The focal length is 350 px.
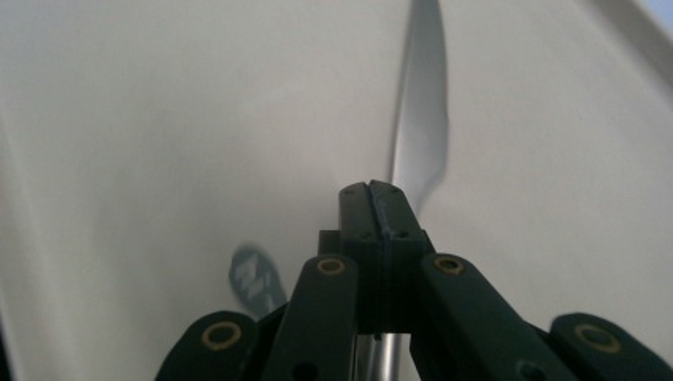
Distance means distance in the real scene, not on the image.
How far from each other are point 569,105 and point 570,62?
19mm

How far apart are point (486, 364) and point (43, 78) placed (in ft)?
0.705

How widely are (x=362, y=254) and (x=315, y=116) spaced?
7.9cm

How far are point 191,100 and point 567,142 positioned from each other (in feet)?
0.513

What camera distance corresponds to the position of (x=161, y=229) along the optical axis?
0.139 metres

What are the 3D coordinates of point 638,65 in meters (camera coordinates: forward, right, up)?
(0.138, 0.122, 0.050)

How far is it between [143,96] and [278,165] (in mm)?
74

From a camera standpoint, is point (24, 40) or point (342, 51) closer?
point (342, 51)

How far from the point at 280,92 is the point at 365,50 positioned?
4.1 cm

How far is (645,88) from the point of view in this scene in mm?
136

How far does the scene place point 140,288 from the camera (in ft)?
0.438

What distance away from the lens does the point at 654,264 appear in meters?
0.121

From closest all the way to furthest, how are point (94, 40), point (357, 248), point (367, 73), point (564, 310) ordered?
point (357, 248) → point (564, 310) → point (367, 73) → point (94, 40)

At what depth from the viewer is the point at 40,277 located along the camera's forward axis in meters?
0.138

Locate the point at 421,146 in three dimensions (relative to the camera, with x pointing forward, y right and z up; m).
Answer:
(0.136, 0.034, 0.017)

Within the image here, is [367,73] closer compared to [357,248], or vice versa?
[357,248]

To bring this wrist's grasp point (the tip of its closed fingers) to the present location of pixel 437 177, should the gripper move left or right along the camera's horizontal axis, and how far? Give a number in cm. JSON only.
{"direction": "right", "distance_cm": 3.0}

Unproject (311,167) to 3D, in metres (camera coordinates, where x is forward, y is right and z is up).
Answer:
(0.138, -0.010, 0.009)

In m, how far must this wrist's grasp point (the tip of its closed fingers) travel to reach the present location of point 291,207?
0.035

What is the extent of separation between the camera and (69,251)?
14.0 cm

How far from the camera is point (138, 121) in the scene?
0.153 meters

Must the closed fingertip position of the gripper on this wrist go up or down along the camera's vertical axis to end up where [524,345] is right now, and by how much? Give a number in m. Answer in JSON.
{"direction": "down", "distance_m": 0.017}

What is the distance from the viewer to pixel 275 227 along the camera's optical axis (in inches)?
5.26

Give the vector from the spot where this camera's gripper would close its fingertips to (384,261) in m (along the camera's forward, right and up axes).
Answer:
(-0.033, 0.002, -0.010)

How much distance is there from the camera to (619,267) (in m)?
0.121

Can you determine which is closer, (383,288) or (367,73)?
(383,288)

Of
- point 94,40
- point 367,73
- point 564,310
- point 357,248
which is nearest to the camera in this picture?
point 357,248
